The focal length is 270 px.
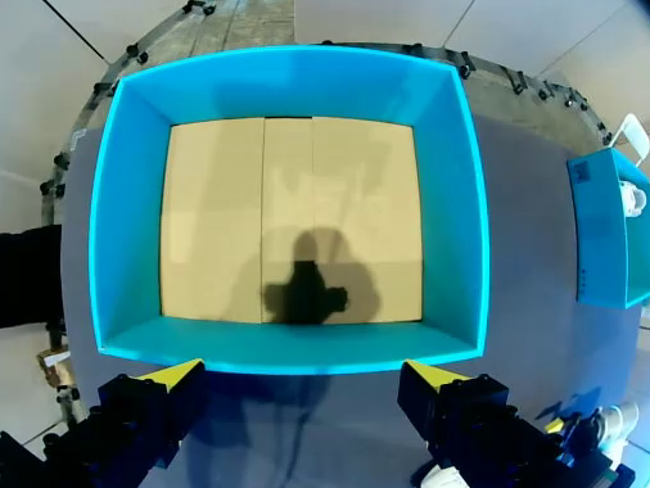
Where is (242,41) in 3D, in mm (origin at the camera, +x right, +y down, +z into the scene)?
(-442, -1176, 1187)

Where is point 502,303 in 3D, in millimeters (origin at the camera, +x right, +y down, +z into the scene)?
(290, 90, 363)

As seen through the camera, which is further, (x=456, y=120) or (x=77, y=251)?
(x=77, y=251)

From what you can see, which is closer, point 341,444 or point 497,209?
point 341,444

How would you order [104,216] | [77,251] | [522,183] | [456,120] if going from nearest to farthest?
[104,216] < [456,120] < [77,251] < [522,183]

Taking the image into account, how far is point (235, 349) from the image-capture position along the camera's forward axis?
8.90 inches

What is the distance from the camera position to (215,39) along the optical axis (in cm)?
117.9

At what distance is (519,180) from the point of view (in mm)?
381

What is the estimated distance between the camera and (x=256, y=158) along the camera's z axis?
34.0 cm

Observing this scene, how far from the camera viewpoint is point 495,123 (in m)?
0.385

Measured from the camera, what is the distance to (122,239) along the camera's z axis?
236 mm

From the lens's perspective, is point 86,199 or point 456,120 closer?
point 456,120

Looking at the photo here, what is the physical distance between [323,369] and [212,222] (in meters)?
0.234

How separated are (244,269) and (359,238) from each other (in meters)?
0.150

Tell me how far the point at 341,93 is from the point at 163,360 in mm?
341

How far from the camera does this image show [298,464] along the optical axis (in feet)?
1.052

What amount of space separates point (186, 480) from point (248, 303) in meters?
0.381

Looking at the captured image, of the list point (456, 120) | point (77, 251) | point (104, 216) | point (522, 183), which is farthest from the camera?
point (522, 183)

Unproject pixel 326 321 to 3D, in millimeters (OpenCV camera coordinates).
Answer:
(3, 98, 334)

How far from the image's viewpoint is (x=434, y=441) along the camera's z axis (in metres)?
0.064

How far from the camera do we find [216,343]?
23.8 cm

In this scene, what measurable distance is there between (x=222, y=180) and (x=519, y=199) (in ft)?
1.553

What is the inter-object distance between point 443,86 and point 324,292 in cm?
28.9
